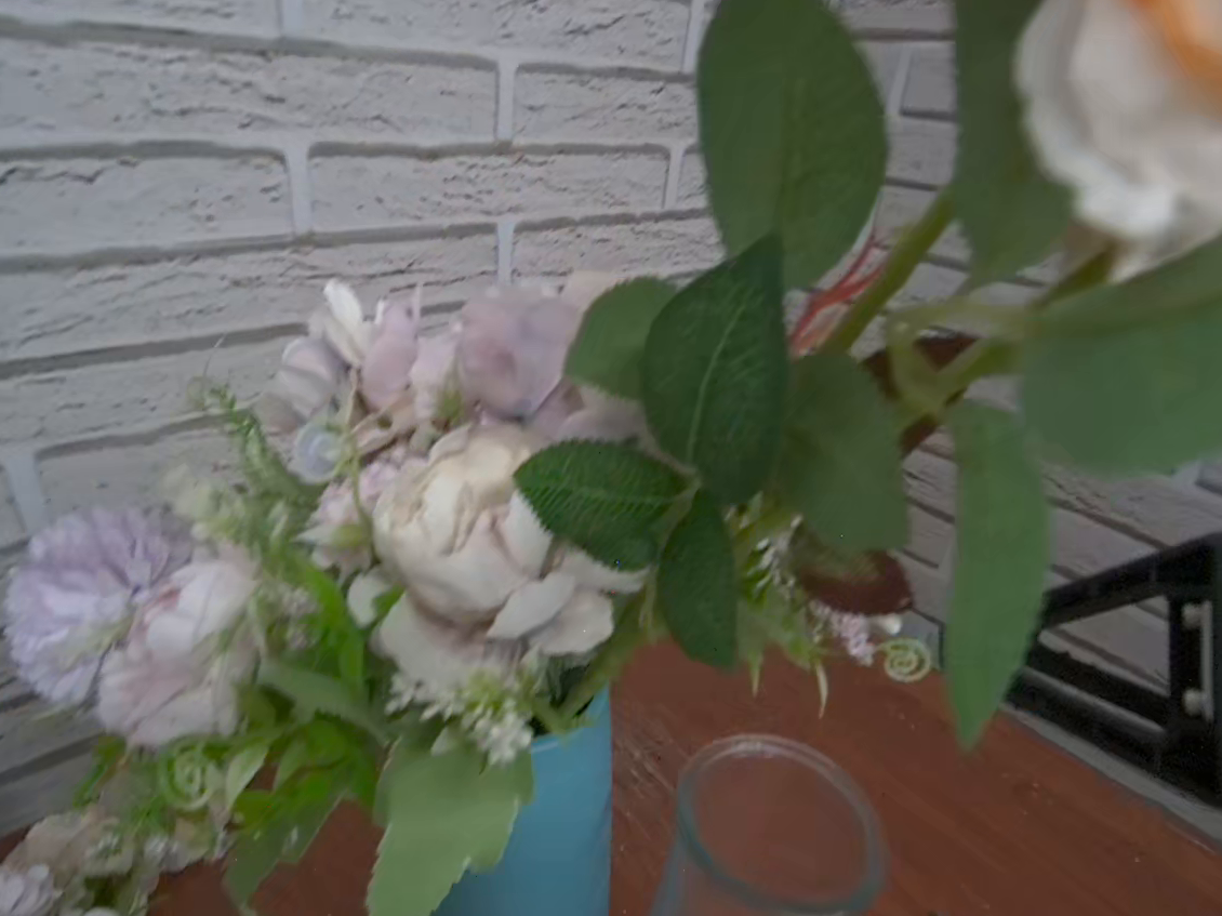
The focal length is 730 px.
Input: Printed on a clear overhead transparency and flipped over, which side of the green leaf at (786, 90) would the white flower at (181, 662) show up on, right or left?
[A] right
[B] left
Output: A
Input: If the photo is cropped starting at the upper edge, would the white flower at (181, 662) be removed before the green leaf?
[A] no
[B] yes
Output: A
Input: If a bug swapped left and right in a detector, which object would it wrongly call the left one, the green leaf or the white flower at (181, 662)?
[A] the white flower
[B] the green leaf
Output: B
